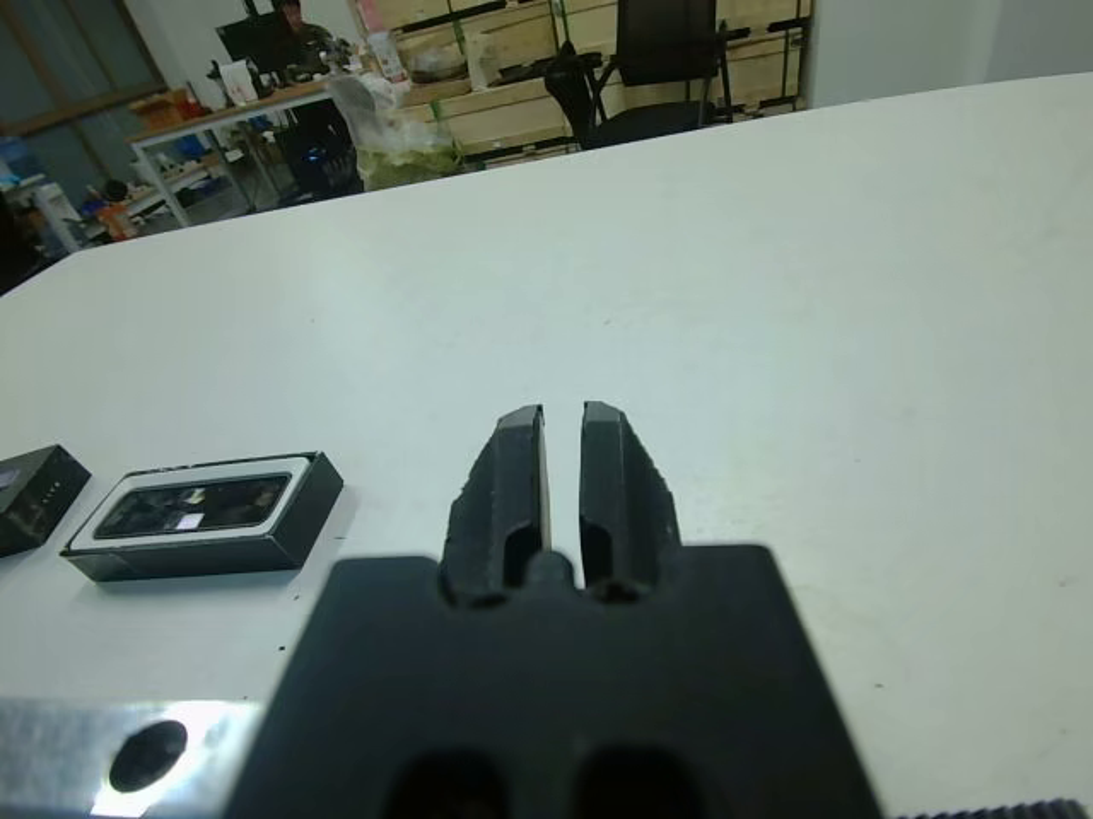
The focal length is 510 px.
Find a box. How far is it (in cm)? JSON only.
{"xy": [205, 543], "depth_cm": 20.1}
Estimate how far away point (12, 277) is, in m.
1.76
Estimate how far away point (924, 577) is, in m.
0.16
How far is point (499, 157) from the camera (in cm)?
254.6
